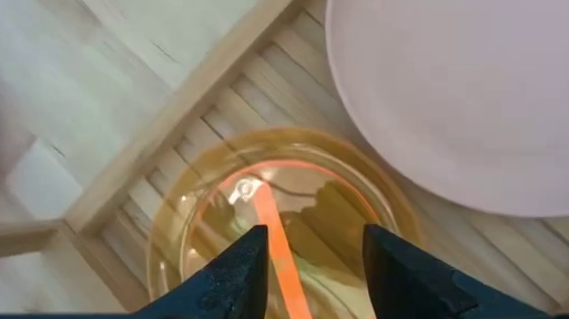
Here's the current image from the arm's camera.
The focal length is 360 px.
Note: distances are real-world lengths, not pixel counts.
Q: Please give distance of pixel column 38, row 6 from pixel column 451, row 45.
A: 10.8 inches
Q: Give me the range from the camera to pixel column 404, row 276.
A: 3.0 inches
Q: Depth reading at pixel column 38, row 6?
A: 10.1 inches
